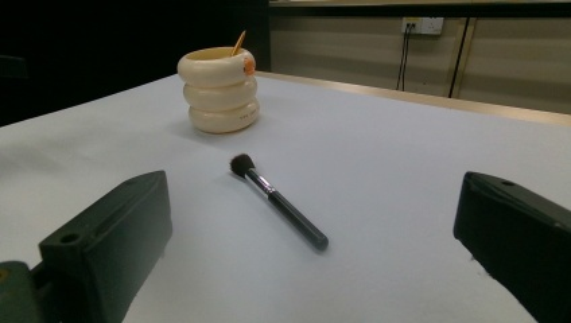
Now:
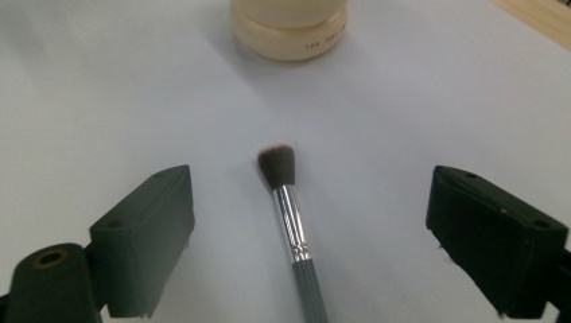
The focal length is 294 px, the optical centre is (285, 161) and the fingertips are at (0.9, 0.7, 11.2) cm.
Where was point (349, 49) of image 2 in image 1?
[266, 120]
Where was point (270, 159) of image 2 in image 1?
[236, 160]
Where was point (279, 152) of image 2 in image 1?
[240, 156]
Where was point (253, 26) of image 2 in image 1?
[206, 116]
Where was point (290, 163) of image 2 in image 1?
[248, 159]
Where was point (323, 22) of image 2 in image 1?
[246, 104]
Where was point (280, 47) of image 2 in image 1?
[224, 123]
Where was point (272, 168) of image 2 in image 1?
[239, 165]
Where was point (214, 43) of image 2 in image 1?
[181, 135]
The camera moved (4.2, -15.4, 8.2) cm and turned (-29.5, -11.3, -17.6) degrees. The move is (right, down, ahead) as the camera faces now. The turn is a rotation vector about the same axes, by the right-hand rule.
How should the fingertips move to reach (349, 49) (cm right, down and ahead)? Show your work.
In image 1: (266, 120)
Lens distortion: small
Without the rotation = (266, 120) rotated by (29.5, 11.3, 17.6) degrees = (372, -59)
Shift in y = -59 - 49 = -108 px
Pixels from centre = -59 - 161 = -220 px
Depth = (focal length * move down - pixels from centre * move ahead) / shift = (294 * (-15.4) - (-220) * 8.2) / (-108) = (-4527.6 - (-1804)) / (-108) = -2723.6 / (-108) = 25.2 cm
Right of the camera = (x - centre x) * depth / focal length = (349 - 285) * 25.2 / 294 = 5.5 cm
Down from the camera = (y - centre y) * depth / focal length = (49 - 161) * 25.2 / 294 = -9.6 cm
From the fingertips = (right, down, depth) - fingertips = (5.5, -9.6, 25.2) - (0.9, 0.7, 11.2) = (4.6, -10.3, 14.0) cm
If I closed now, would that point be between the fingertips? no
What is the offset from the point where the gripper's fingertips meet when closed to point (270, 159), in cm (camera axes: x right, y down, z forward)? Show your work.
In image 1: (236, 160)
Lens distortion: small
Without the rotation = (236, 160) rotated by (29.5, 11.3, 17.6) degrees = (321, -12)
Shift in y = -12 - 159 = -171 px
Pixels from centre = -12 - 161 = -173 px
Depth = (focal length * move down - pixels from centre * move ahead) / shift = (294 * (-15.4) - (-173) * 8.2) / (-171) = (-4527.6 - (-1418.6)) / (-171) = -3109 / (-171) = 18.2 cm
Right of the camera = (x - centre x) * depth / focal length = (270 - 285) * 18.2 / 294 = -0.9 cm
Down from the camera = (y - centre y) * depth / focal length = (159 - 161) * 18.2 / 294 = -0.1 cm
From the fingertips = (right, down, depth) - fingertips = (-0.9, -0.1, 18.2) - (0.9, 0.7, 11.2) = (-1.8, -0.8, 7.0) cm
If I closed now, would that point be between the fingertips? no
